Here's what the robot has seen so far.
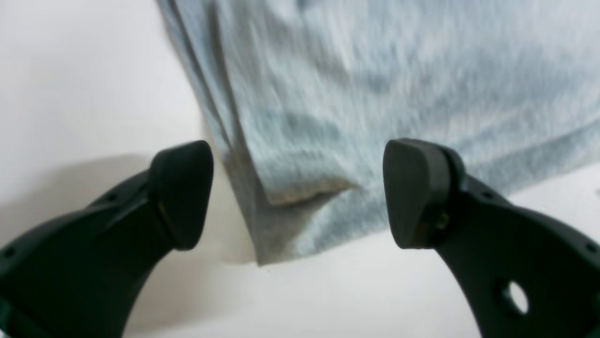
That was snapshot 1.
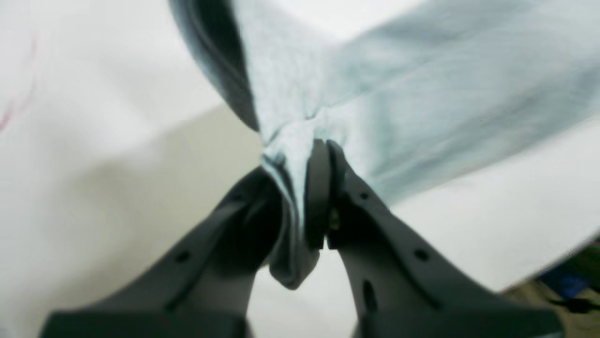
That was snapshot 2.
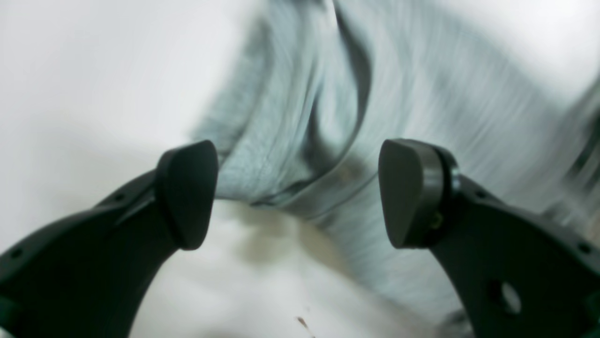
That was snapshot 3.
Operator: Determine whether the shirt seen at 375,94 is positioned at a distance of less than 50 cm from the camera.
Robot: yes
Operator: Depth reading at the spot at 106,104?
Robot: It's 22.3 cm away.
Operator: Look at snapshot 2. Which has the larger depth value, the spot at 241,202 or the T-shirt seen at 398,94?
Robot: The T-shirt seen at 398,94, it's more distant.
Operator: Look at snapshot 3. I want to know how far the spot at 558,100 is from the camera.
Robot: Close to 19.4 cm.
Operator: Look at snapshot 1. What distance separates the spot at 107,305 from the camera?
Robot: The depth is 6.1 cm.
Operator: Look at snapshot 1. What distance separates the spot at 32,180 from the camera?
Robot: The camera is 14.1 cm from the spot at 32,180.
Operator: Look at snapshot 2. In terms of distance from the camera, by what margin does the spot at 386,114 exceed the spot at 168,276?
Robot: Roughly 16.3 cm.
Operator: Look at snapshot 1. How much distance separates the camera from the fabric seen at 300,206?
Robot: Roughly 16.2 cm from the viewpoint.
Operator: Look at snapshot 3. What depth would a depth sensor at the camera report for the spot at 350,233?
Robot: The spot at 350,233 sits about 20.2 cm away.
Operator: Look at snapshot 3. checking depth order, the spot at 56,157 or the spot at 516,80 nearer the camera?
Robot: The spot at 516,80, I think.
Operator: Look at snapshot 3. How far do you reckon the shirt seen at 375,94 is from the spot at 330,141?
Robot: 5.1 cm or so.
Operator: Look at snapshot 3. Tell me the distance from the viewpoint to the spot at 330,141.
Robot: 19.8 cm or so.
